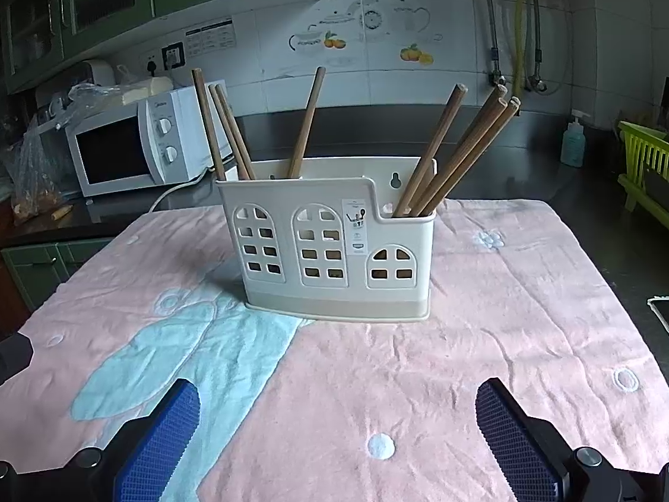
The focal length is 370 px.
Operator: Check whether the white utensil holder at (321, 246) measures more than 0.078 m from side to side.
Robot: Yes.
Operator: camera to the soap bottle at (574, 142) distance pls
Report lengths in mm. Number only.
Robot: 789
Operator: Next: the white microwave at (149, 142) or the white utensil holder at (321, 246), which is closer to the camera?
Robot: white utensil holder
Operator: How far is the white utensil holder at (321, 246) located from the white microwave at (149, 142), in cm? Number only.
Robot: 72.0
